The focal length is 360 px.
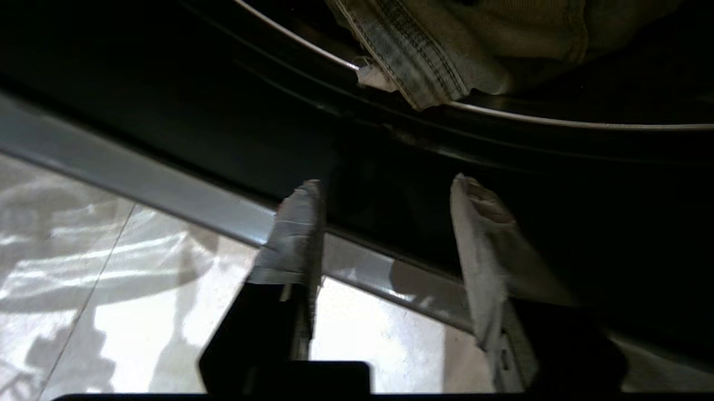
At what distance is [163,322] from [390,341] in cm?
35.7

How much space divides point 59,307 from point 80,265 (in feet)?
0.24

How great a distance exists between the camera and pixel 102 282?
22.63 inches

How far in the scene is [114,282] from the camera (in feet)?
1.88

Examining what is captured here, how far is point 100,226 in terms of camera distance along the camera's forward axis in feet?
1.92

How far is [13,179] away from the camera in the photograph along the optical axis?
1.981ft

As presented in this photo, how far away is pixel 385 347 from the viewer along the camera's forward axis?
541 mm

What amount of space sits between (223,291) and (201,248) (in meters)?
0.08

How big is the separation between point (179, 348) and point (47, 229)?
0.989ft

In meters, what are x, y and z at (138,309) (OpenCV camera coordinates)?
(-0.352, 0.172, 0.567)

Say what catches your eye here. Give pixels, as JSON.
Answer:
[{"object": "striped hem", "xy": [413, 61]}]

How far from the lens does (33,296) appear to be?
1.898ft

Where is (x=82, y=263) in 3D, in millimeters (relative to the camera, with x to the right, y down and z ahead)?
(-452, 101, 580)

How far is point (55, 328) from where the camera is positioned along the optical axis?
571mm

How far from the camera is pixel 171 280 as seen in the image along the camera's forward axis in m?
0.57
